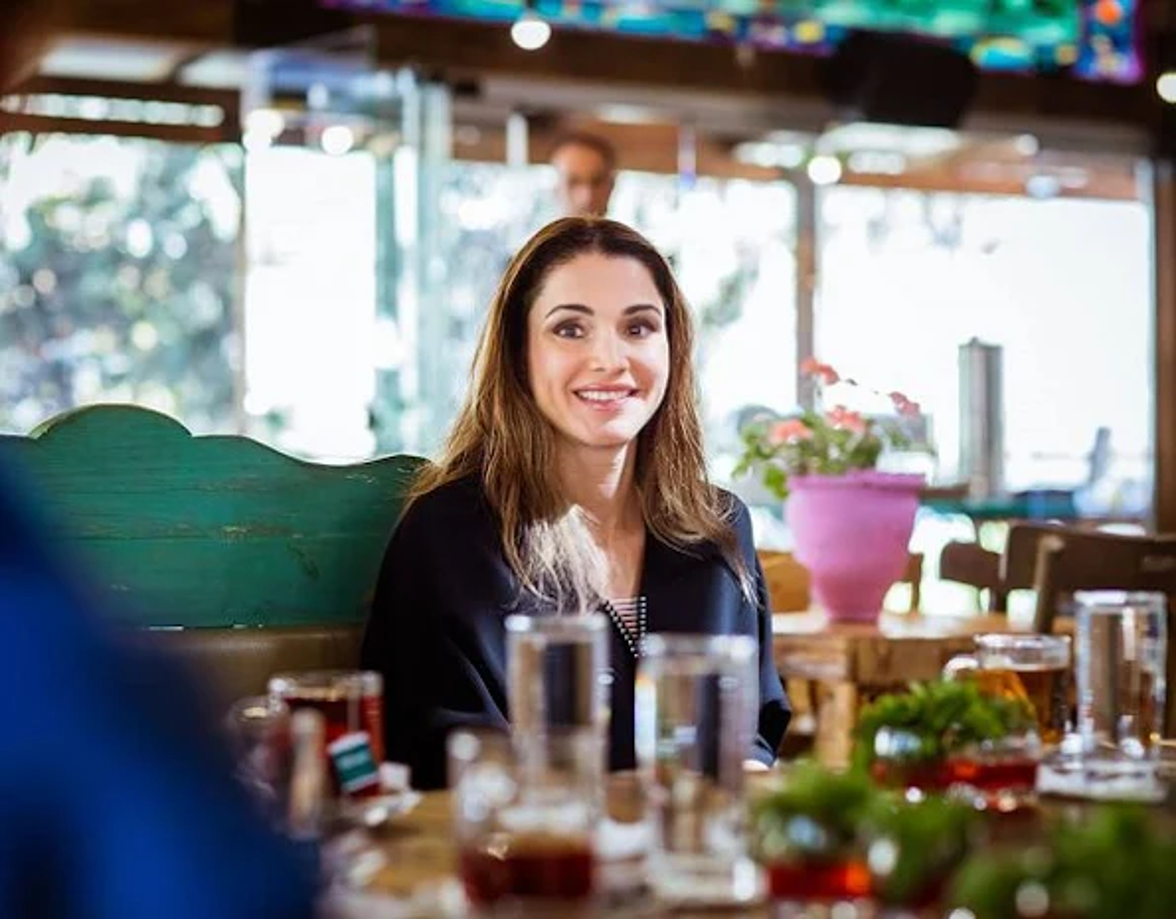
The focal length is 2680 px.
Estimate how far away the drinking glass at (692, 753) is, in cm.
155.9
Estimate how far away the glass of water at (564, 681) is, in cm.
169.2
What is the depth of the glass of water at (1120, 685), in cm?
186.5
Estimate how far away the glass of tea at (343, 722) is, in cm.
172.9
